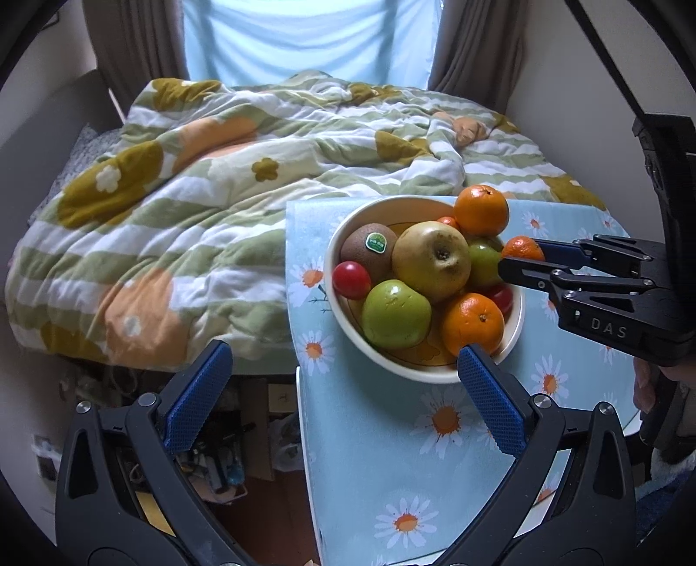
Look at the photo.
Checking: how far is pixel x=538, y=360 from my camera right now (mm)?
219 millimeters.
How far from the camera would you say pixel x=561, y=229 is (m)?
0.336 meters.
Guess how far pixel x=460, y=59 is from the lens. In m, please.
0.963 meters.
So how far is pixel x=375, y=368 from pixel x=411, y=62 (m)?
1.559 meters.
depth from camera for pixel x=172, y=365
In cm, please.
42.5 centimeters.
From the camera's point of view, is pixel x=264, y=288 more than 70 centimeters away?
No.
